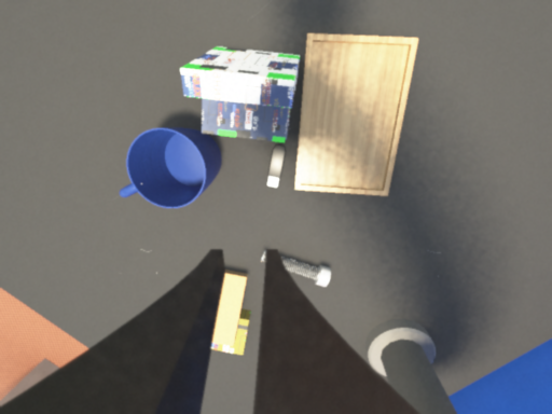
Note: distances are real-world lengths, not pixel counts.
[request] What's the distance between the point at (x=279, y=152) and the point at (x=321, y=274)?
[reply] 6.2 inches
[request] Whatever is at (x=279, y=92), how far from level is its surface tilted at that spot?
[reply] 20°
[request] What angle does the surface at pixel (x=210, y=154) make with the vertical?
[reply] 3°
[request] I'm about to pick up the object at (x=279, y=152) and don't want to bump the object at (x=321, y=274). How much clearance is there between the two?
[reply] 3.3 inches
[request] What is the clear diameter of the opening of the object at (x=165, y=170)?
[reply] 2.9 inches
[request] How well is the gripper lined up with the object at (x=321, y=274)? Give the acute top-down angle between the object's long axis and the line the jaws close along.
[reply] 19°
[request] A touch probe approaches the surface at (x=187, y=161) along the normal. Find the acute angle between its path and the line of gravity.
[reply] 0°
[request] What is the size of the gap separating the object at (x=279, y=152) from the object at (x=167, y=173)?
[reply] 2.2 inches
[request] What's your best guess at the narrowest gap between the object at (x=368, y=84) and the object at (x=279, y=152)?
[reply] 0.5 inches
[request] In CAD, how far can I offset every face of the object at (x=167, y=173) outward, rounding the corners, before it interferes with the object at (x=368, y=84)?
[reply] 3.5 inches
